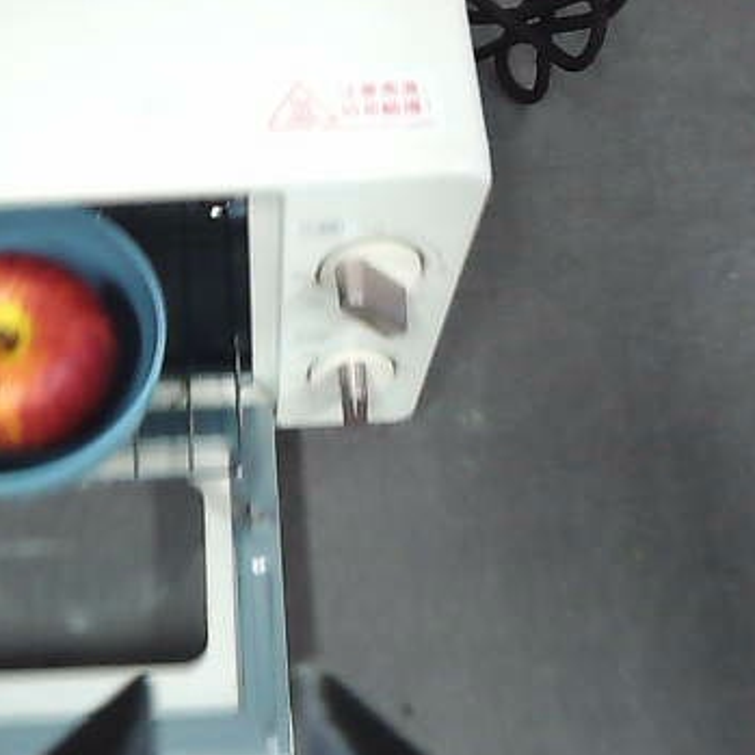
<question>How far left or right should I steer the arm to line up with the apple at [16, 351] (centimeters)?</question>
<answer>7.8 left</answer>
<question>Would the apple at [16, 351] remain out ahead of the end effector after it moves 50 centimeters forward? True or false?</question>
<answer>False.</answer>
